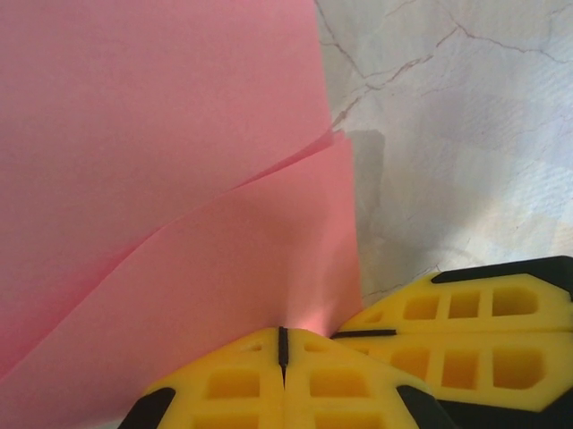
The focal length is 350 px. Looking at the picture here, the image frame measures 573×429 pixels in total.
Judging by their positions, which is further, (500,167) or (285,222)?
(500,167)

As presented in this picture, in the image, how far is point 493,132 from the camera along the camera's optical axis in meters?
0.128

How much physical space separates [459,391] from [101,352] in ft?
0.239

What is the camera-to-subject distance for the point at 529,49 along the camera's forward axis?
0.397ft

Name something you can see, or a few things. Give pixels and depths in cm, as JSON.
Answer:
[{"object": "pale marbled table", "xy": [466, 134], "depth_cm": 11.6}]

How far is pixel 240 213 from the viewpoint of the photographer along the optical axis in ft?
0.230

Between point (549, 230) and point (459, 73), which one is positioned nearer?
point (459, 73)

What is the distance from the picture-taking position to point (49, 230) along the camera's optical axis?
0.170 feet

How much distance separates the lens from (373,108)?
0.085m

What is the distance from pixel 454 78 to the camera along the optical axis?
100 mm

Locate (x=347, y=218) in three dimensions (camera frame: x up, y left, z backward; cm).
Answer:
(-0.1, -1.8, -9.3)

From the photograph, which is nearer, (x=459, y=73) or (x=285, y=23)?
(x=285, y=23)

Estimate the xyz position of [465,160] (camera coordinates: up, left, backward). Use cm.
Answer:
(1.9, -6.5, -12.3)

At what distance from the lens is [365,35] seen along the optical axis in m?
0.074

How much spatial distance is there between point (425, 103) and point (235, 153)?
0.060 meters

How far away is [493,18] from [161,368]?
0.126m

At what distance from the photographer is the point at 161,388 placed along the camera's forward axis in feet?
0.208

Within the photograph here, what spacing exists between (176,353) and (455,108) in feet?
0.336
